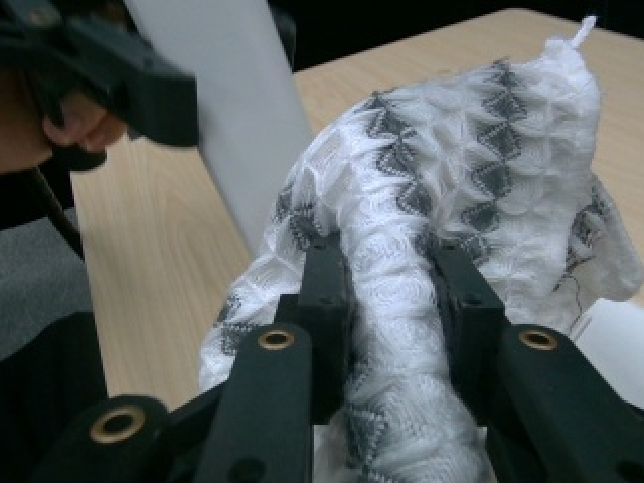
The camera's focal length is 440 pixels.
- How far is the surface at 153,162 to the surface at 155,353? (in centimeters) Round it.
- approx. 21 centimeters
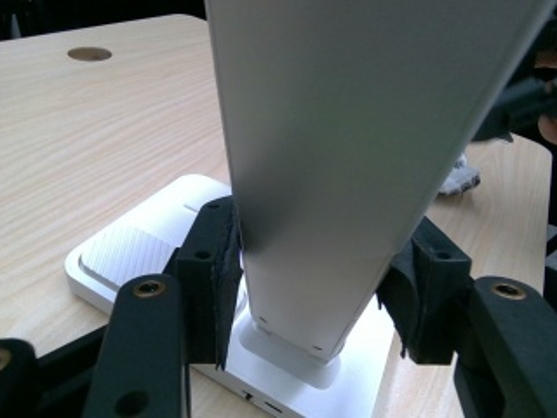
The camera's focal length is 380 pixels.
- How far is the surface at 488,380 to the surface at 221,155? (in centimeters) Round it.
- approx. 29 centimeters
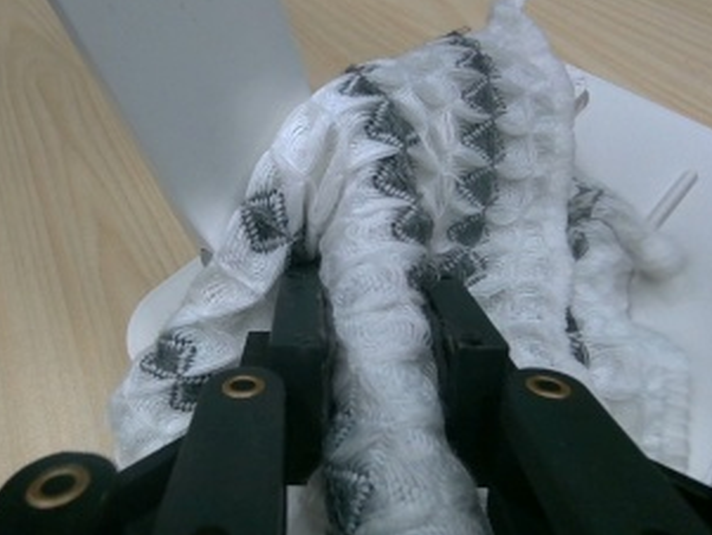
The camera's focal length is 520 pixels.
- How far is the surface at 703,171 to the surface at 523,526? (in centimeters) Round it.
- approx. 13 centimeters
